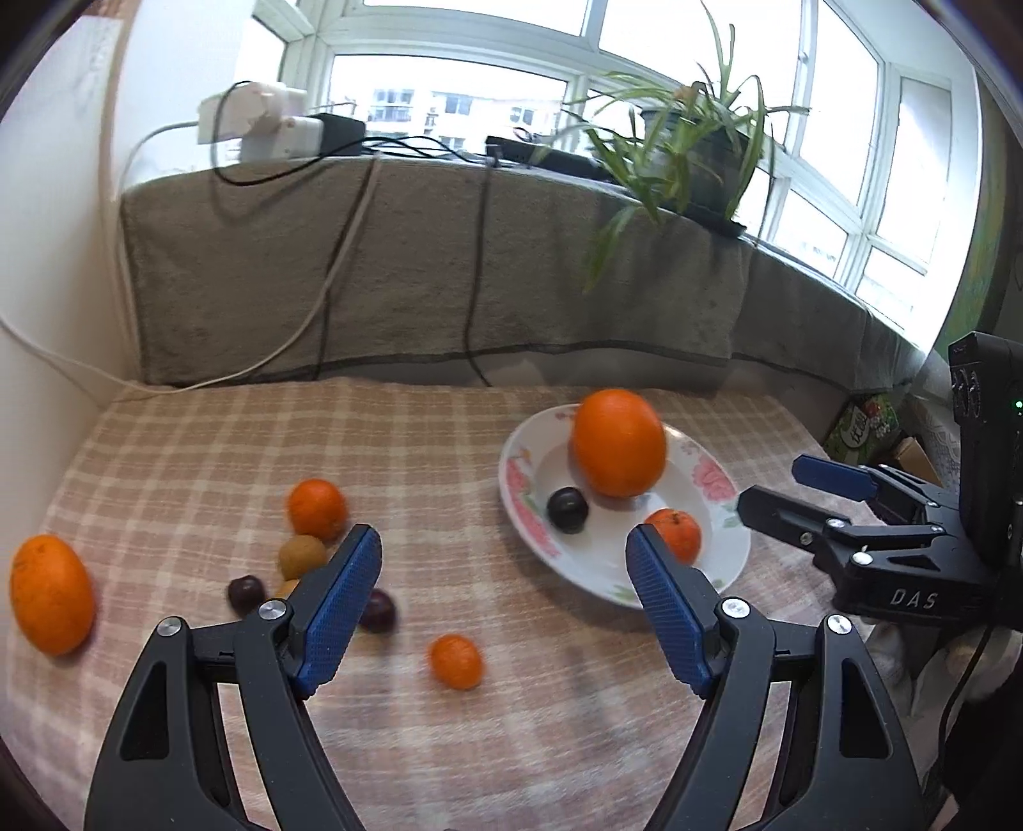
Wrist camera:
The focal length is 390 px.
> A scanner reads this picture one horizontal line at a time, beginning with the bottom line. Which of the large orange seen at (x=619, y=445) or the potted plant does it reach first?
the large orange
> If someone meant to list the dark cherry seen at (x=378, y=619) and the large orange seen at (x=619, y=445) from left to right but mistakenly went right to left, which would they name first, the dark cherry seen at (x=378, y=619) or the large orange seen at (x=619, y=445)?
the large orange
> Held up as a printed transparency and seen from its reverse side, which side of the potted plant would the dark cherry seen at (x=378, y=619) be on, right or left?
right
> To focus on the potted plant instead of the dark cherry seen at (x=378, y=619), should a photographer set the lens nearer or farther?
farther
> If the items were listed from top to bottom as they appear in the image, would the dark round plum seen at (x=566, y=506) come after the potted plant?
yes
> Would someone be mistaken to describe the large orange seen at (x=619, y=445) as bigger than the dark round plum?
no
